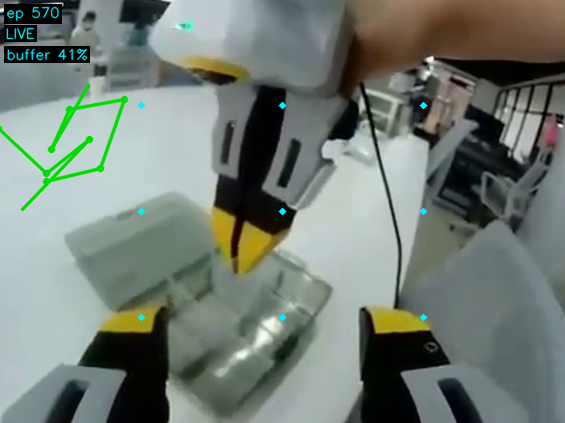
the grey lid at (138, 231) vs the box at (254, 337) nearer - the box
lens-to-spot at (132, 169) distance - 439 mm
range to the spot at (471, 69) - 3817 mm
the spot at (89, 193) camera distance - 345 mm
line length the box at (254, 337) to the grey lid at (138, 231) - 177 mm
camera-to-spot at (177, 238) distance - 292 mm
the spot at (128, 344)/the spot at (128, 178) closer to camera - the spot at (128, 344)
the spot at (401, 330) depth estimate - 90 mm
